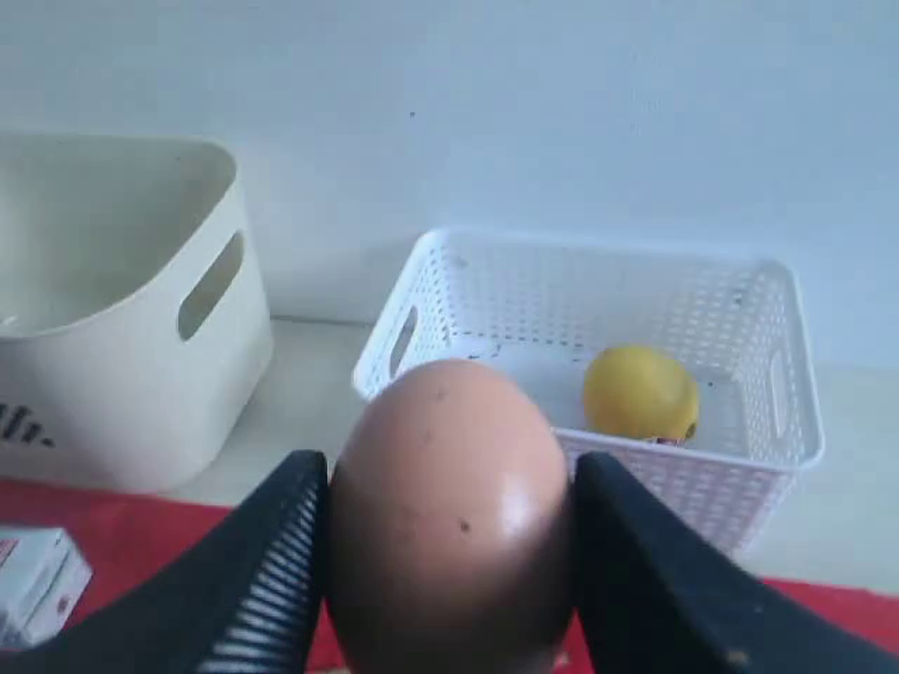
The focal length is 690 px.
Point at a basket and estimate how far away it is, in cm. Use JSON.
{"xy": [523, 305], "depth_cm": 45.3}
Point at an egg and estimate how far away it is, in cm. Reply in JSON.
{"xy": [451, 525], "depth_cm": 9.3}
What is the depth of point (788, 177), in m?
0.367
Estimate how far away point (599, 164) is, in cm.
38.7
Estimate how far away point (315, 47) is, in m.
0.374
